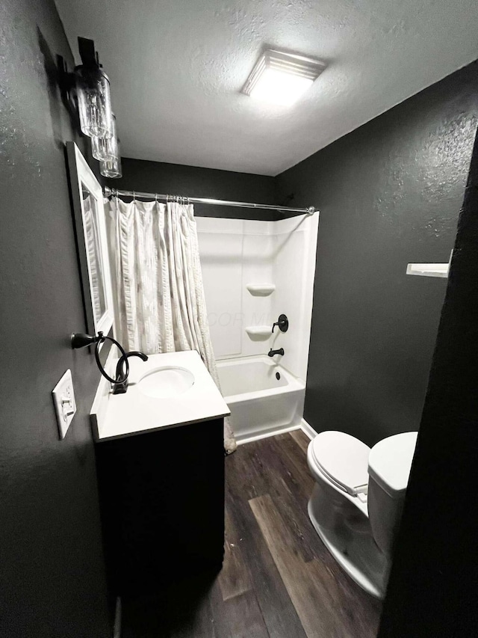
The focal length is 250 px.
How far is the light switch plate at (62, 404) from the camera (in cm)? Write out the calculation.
Edge pixels: (69, 369), (60, 439)
Real size ≈ 17.5 cm
Size in pixels = sqrt((69 - 60)^2 + (439 - 369)^2) = 71 px
Depth = focal length * real size / size in pixels = 250 * 17.5 / 71 = 61.6 cm
